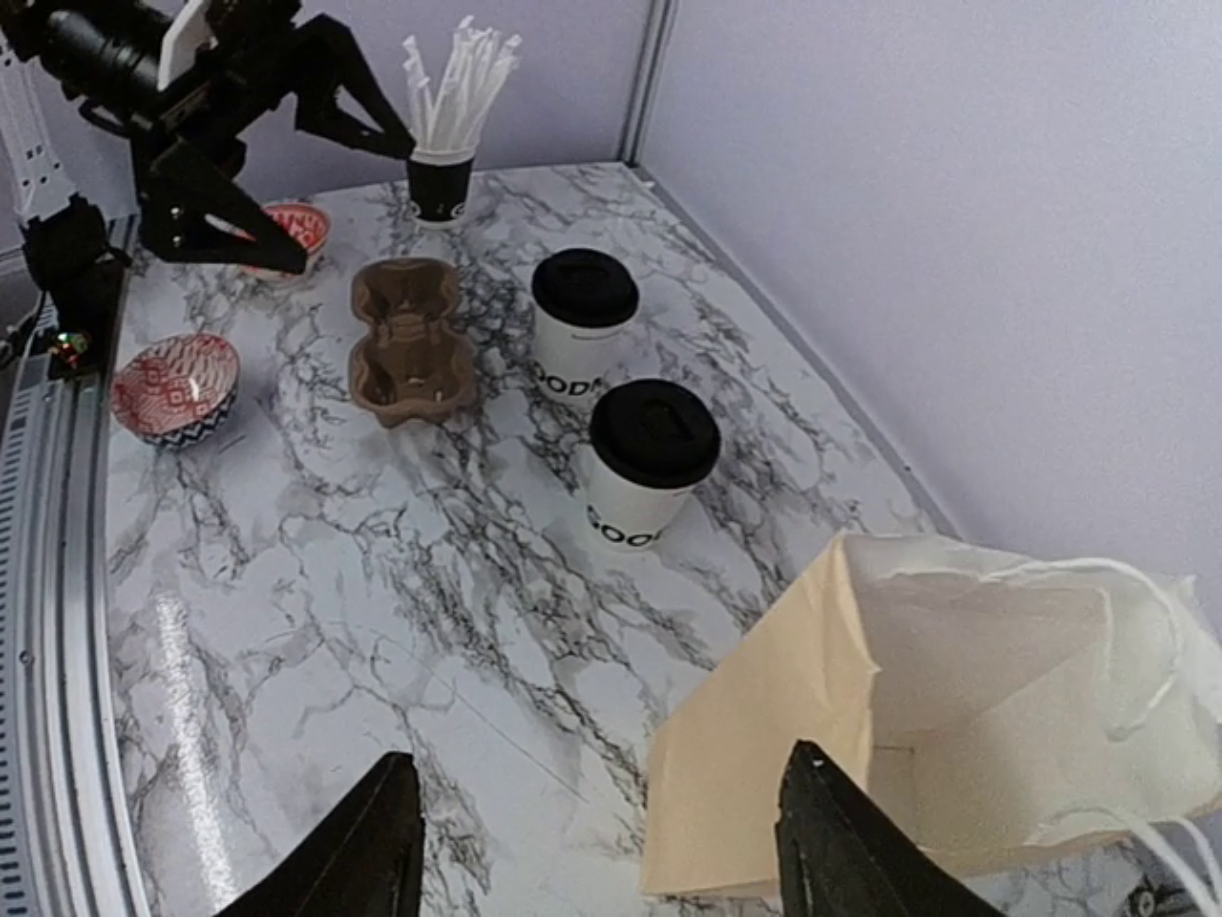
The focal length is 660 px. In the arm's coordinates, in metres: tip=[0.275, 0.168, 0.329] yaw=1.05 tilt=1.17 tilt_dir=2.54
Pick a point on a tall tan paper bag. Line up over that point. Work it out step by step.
Tall tan paper bag: at (1003, 696)
Going straight down, the gripper lands at: (500, 884)
Error right in the picture ≈ 0.286 m
Error up in the picture ≈ 0.079 m
Picture right, in the arm's axes = (cos(yaw), sin(yaw)) = (cos(1.05), sin(1.05)) = (0.498, 0.867)
Picture up, in the arm's axes = (-sin(yaw), cos(yaw)) = (-0.867, 0.498)
Move = error right × picture right + error up × picture up = 0.286 × (0.498, 0.867) + 0.079 × (-0.867, 0.498) = (0.074, 0.287) m
Target = tip + move = (0.275, 0.168) + (0.074, 0.287) = (0.349, 0.455) m
Distance to move = √(0.074² + 0.287²) = 0.296 m
Lined up before moving (within 0.02 m)? 0.296 ≥ 0.02, so no
